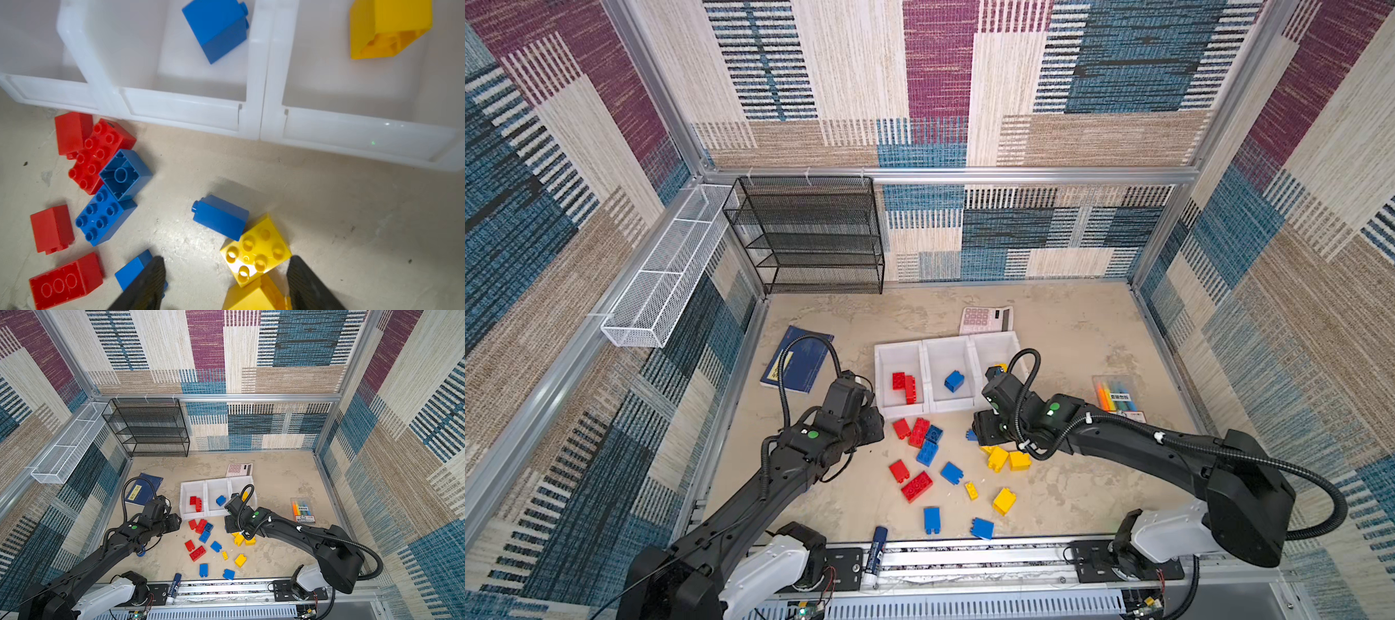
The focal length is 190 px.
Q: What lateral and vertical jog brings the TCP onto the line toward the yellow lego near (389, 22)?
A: Right: 0.104 meters / up: 0.106 meters
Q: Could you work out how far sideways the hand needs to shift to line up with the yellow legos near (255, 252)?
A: Right: 0.024 meters
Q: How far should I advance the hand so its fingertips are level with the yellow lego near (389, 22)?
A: 0.080 meters
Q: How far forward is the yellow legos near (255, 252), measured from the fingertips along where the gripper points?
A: 0.041 meters
